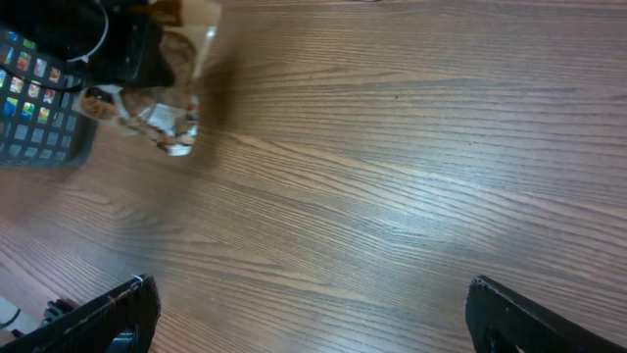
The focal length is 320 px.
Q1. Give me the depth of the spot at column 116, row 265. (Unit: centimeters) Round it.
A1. 55cm

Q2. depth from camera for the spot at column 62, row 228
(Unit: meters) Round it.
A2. 0.62m

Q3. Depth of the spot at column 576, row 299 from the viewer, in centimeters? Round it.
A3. 31cm

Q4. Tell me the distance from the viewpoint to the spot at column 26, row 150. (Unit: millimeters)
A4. 520mm

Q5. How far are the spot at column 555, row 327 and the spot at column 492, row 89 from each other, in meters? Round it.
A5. 0.36m

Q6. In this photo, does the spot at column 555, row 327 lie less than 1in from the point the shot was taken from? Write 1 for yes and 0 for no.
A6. 0

